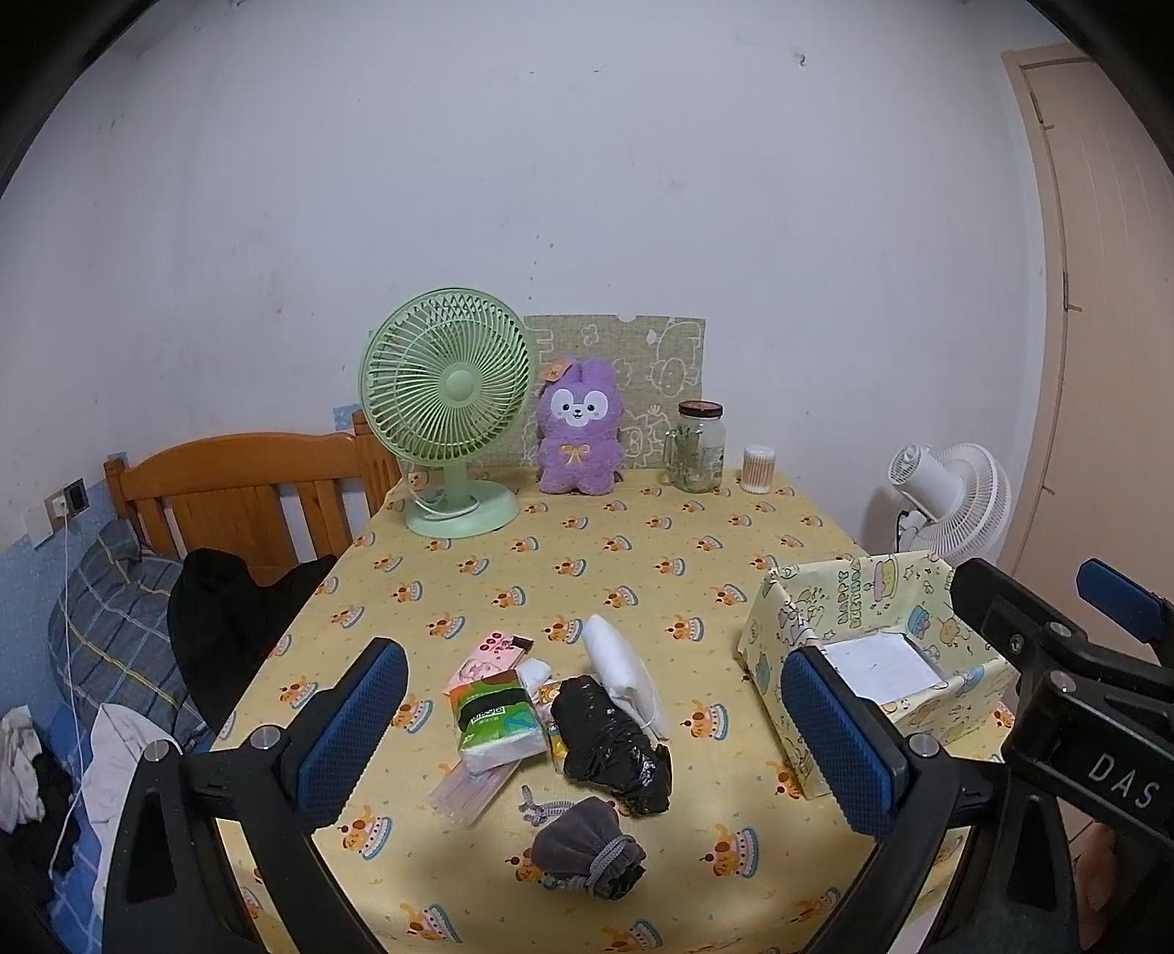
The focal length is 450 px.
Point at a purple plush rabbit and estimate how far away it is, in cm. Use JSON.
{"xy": [580, 434], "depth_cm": 69.8}
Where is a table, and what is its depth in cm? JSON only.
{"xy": [588, 558], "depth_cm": 54.9}
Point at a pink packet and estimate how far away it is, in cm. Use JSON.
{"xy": [489, 657], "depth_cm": 37.8}
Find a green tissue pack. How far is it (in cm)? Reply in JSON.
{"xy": [496, 723], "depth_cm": 25.3}
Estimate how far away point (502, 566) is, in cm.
53.1
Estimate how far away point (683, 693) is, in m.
0.35
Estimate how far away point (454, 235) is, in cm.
63.9
